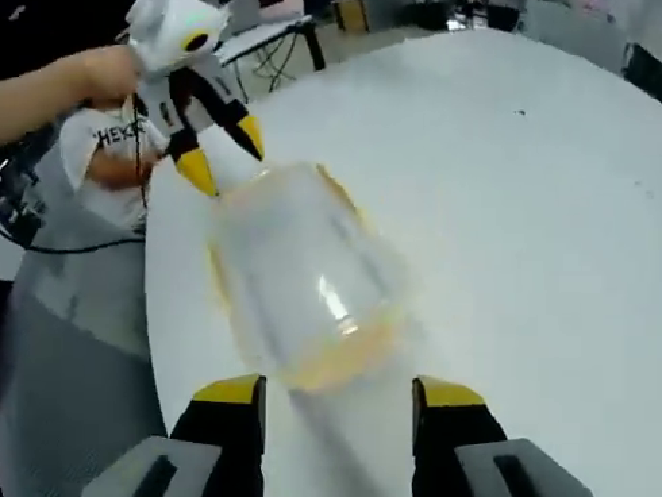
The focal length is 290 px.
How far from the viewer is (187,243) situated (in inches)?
13.76

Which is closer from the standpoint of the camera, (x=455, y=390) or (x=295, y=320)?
(x=455, y=390)

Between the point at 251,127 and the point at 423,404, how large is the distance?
0.911ft

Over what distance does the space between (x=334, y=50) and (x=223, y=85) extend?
3.863 metres

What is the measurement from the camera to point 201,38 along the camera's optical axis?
17.0 cm

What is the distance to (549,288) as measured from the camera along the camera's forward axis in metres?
0.186

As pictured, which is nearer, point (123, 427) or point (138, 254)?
point (123, 427)

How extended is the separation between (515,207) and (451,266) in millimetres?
101

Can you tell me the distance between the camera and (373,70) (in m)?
0.548

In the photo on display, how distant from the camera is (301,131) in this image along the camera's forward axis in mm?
437

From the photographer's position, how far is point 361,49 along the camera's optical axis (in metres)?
3.019

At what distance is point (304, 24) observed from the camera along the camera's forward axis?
534 millimetres

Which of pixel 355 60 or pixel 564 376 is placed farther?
pixel 355 60

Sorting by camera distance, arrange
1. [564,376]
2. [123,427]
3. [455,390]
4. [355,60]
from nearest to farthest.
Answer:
[455,390] → [564,376] → [123,427] → [355,60]

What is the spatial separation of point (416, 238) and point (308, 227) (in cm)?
11.2

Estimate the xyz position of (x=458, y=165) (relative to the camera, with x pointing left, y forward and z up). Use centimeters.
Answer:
(-14.6, 29.6, 9.6)

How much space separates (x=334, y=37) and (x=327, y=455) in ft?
16.571

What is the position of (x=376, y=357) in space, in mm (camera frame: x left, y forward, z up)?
(-34, 201, -81)

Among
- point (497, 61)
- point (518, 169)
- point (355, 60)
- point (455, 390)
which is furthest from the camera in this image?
point (355, 60)

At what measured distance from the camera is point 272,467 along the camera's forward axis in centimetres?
16.5

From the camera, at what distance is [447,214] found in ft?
0.854

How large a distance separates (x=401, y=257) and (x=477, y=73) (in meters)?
0.476

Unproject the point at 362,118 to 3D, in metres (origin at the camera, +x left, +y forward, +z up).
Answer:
(-0.049, 0.414, 0.205)
